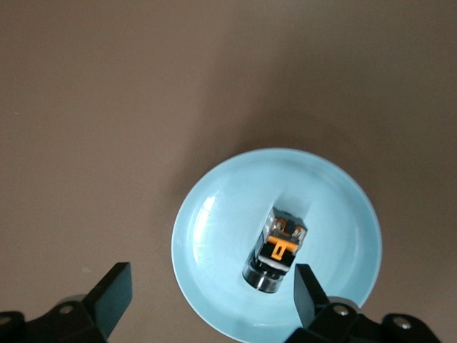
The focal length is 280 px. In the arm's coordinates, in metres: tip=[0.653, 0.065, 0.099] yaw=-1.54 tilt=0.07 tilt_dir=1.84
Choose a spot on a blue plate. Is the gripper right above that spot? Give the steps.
Blue plate: at (224, 211)
Going straight down, the gripper lands at: (227, 230)
Gap right in the image ≈ -0.001 m
Gap up in the image ≈ 0.018 m
Image right, in the arm's axes = (cos(yaw), sin(yaw)) = (cos(-1.54), sin(-1.54)) = (0.031, -1.000)
Image up, in the arm's axes = (-sin(yaw), cos(yaw)) = (1.000, 0.031)
Move = gap right × image right + gap up × image up = -0.001 × (0.031, -1.000) + 0.018 × (1.000, 0.031) = (0.018, 0.002) m
New position = tip + move = (0.653, 0.065) + (0.018, 0.002) = (0.671, 0.067) m
Length of the move = √(0.018² + 0.002²) = 0.018 m
Lined up (within 0.02 m)? 0.018 < 0.02, so yes
